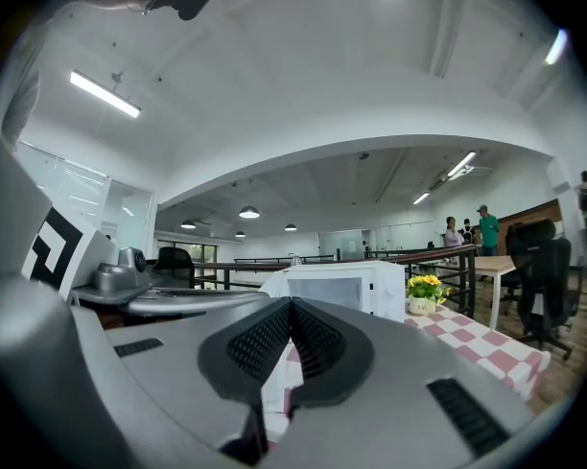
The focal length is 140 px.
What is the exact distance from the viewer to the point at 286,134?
1.534 meters

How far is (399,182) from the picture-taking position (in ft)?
13.346

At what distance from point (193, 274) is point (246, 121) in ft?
7.389

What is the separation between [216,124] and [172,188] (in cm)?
152.2

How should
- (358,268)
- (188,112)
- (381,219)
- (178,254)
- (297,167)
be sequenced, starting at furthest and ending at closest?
(381,219)
(297,167)
(188,112)
(178,254)
(358,268)

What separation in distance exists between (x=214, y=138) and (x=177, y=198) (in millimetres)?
1280

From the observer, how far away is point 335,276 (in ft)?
1.651

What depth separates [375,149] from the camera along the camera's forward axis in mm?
1331

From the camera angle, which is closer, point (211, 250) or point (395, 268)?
point (395, 268)

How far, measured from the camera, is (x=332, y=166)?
12.233 feet

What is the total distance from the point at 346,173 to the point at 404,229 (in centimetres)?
322.1

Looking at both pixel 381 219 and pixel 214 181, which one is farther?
pixel 381 219

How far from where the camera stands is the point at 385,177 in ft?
13.256

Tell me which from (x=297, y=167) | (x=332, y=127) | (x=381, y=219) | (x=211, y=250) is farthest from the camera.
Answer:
(x=211, y=250)

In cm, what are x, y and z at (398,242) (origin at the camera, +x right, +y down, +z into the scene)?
(397.7, 31.2, 479.3)

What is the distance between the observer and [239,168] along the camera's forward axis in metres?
1.691

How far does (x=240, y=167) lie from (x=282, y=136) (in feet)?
2.147

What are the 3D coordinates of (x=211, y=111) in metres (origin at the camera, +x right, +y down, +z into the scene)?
(-1.520, -2.260, 1.959)

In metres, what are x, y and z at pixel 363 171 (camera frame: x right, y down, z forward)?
(2.092, -1.868, 3.826)

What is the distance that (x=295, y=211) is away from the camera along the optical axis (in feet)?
20.077

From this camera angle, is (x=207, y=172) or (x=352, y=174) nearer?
(x=207, y=172)

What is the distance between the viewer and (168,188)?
94.41 inches

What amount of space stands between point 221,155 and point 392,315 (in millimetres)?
2543
